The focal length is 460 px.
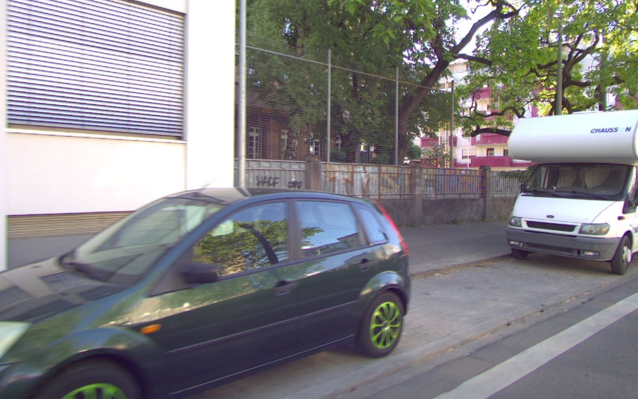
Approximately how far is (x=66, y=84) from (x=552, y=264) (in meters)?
8.86

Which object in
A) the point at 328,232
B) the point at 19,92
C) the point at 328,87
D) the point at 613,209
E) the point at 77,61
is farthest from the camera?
the point at 328,87

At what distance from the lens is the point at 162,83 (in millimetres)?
8150

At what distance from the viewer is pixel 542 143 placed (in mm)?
8912

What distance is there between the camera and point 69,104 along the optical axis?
7.29 meters

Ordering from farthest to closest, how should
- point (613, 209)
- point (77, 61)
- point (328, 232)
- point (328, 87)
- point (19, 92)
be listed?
1. point (328, 87)
2. point (613, 209)
3. point (77, 61)
4. point (19, 92)
5. point (328, 232)

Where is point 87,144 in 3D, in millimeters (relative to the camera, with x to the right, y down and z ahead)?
(-3742, -854, 7307)

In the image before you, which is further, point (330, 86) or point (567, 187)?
point (330, 86)

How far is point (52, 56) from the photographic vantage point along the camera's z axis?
7005 mm

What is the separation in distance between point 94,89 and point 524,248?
838cm

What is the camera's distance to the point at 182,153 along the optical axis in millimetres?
8375

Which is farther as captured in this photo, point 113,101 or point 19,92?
point 113,101

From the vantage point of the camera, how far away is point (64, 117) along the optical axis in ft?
24.1

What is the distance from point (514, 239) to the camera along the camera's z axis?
8785 mm

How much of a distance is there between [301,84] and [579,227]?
22.5 feet

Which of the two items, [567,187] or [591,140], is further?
[567,187]

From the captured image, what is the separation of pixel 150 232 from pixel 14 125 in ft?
16.6

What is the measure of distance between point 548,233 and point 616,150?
1.85 meters

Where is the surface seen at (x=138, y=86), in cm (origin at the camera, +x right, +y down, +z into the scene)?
(-315, -190, 787)

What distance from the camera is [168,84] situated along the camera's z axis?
8.23 meters

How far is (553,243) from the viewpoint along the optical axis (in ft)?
27.1

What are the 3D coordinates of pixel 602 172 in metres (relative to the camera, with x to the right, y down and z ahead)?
(5.81, -0.55, 9.53)

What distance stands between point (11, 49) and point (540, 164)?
972 centimetres
